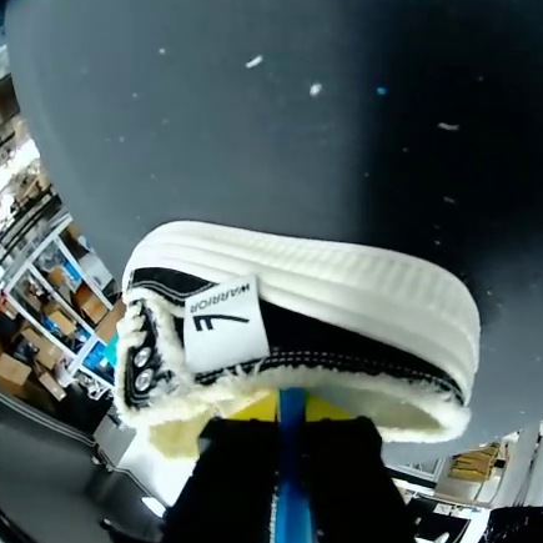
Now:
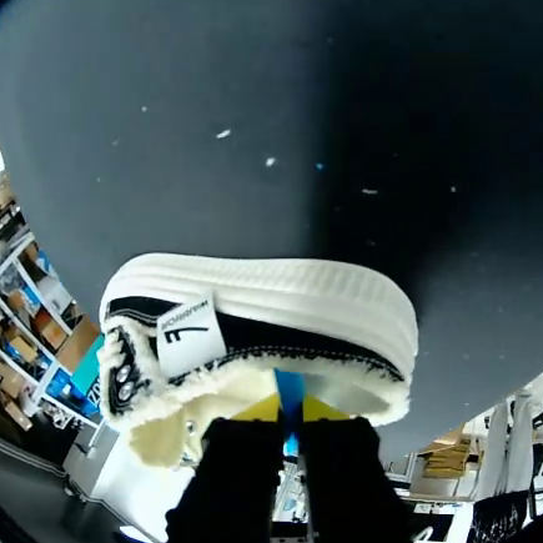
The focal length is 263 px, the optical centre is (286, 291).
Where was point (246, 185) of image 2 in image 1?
[292, 145]
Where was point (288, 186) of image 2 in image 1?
[345, 146]
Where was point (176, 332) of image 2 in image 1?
[208, 319]
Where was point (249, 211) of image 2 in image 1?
[295, 178]
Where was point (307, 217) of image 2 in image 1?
[369, 187]
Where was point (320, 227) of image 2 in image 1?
[384, 200]
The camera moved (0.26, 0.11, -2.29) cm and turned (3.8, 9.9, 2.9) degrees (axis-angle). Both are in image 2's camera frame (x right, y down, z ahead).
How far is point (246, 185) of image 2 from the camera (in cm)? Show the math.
Match in image 1: (292, 145)
Lens distortion: too large to triangulate
Estimated depth: about 10.5 cm
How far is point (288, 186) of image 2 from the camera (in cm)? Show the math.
Match in image 1: (345, 146)
Lens distortion: too large to triangulate
Estimated depth: about 9.9 cm
